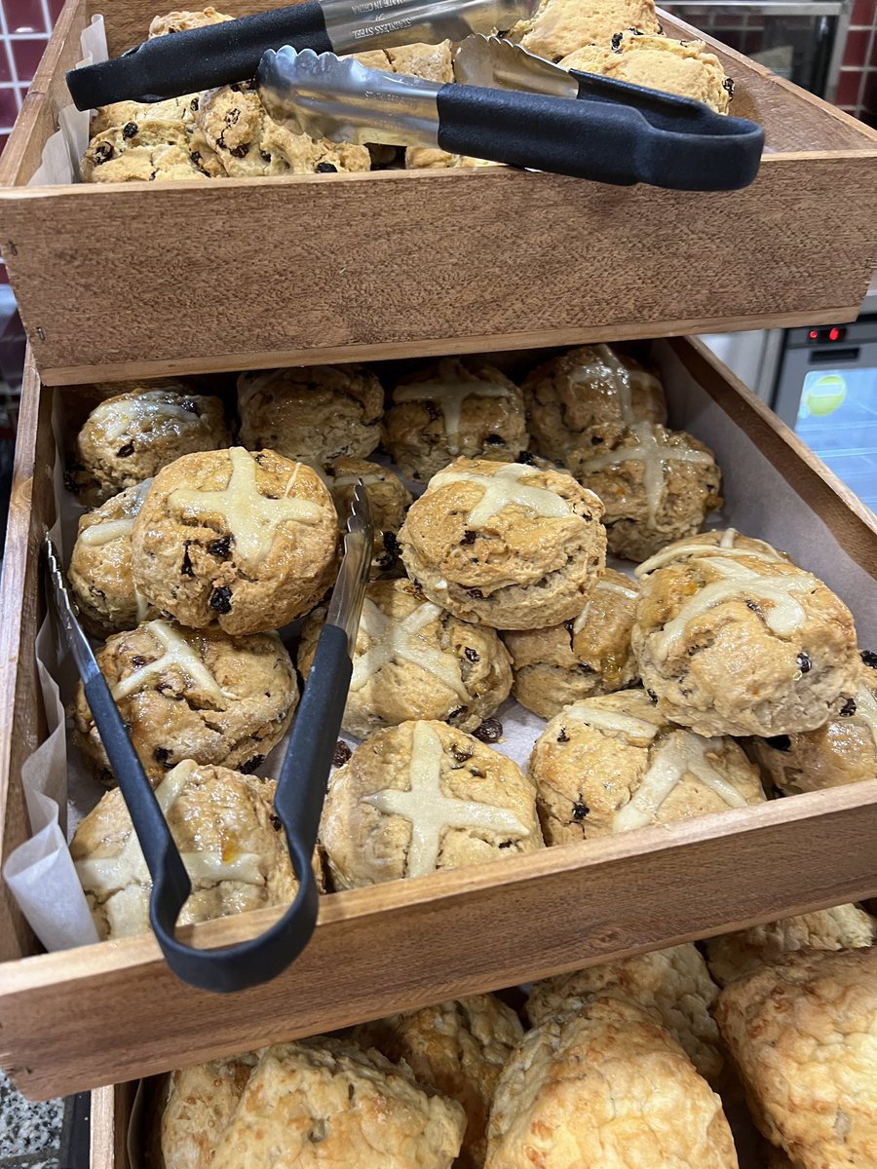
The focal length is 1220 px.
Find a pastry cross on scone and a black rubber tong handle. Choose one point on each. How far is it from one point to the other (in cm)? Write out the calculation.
Pastry cross on scone: pixel (193, 861), depth ≈ 42.7 cm
Black rubber tong handle: pixel (603, 135), depth ≈ 41.3 cm
Difference across the image ≈ 28.7 cm
Depth difference = 42.7 − 41.3 = 1.4 cm
Total distance = √(difference across the image² + depth difference²) = √(28.7² + 1.4²) = 28.7 cm
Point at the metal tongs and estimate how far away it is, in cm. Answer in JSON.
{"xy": [287, 793], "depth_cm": 37.0}
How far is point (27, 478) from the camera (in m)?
0.526
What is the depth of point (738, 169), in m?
0.412
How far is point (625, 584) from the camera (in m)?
0.573
